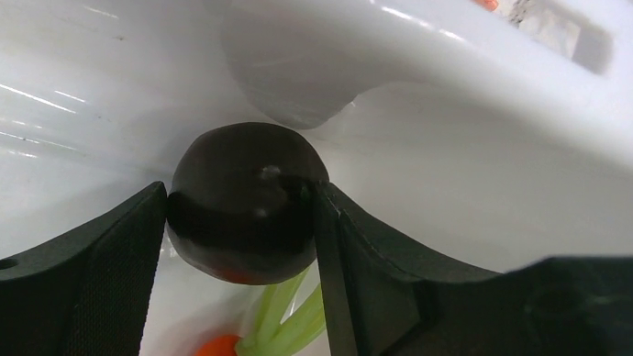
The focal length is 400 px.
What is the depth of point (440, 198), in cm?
23.9
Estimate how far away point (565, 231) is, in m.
0.283
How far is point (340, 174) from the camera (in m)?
0.213
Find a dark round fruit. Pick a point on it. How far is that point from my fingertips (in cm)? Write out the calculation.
Where the fingertips would meet: pixel (239, 190), depth ≈ 14.9 cm
Dark round fruit: pixel (250, 165), depth ≈ 13.8 cm
Forward = object depth − fingertip depth = 13.8 − 14.9 = -1.1 cm
Right of the fingertips ≈ 0.5 cm
Down from the fingertips ≈ -1.0 cm
Distance = √(forward² + right² + down²) = √((-1.1)² + 0.5² + (-1.0)²) = 1.6 cm
